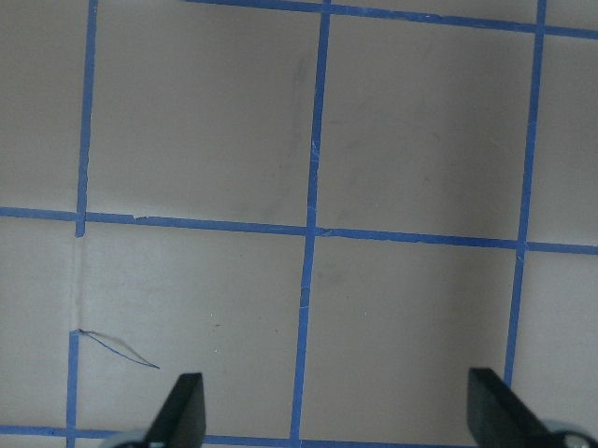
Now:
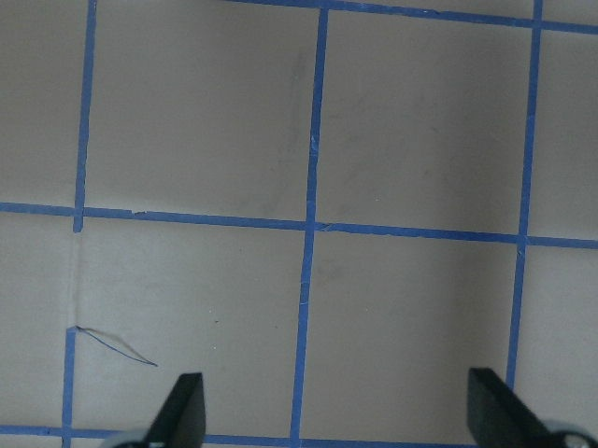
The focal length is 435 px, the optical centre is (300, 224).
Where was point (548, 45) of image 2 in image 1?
[550, 50]
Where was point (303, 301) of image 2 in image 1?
[303, 306]
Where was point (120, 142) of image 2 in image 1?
[121, 147]
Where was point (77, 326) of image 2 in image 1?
[79, 329]
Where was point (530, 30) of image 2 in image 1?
[533, 35]
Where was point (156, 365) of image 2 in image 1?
[158, 367]
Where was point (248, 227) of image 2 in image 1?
[248, 232]
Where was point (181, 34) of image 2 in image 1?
[182, 38]
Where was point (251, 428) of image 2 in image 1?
[252, 430]
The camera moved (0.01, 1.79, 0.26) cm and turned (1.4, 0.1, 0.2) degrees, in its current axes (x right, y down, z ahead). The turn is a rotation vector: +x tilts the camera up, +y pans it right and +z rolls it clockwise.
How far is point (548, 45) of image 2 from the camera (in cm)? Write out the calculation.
Same point in image 1: (550, 50)
Lens distortion: small
With the camera's turn undone = (550, 50) rotated by (-1.4, -0.1, -0.2) degrees = (546, 62)
Parallax in y = 62 − 45 = 17 px
Pixels from centre = 62 − 224 = -162 px
Depth = (focal length × move down − pixels from centre × move ahead) ÷ parallax = (435 × 1.79 − (-162) × 0.26) ÷ 17 = (778.65 − (-42.12)) ÷ 17 = 820.77 ÷ 17 = 48.3 cm
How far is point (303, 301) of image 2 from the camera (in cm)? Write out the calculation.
Same point in image 1: (303, 306)
Lens distortion: small
With the camera's turn undone = (303, 306) rotated by (-1.4, -0.1, -0.2) degrees = (303, 317)
Parallax in y = 317 − 301 = 16 px
Pixels from centre = 317 − 224 = 93 px
Depth = (focal length × move down − pixels from centre × move ahead) ÷ parallax = (435 × 1.79 − 93 × 0.26) ÷ 16 = (778.65 − 24.18) ÷ 16 = 754.47 ÷ 16 = 47.2 cm
